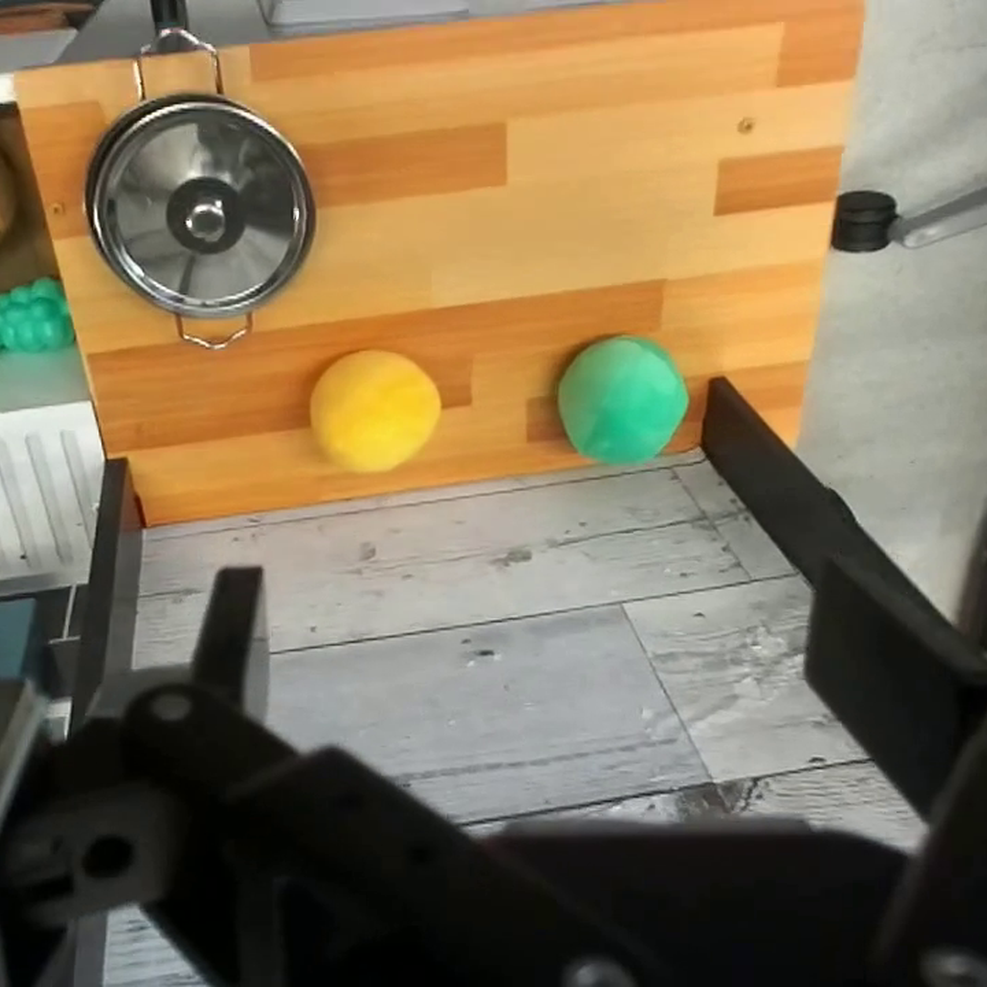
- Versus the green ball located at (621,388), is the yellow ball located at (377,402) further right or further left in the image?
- Left
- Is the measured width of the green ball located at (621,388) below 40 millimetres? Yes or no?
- No
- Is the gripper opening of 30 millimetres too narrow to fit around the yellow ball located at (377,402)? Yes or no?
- Yes
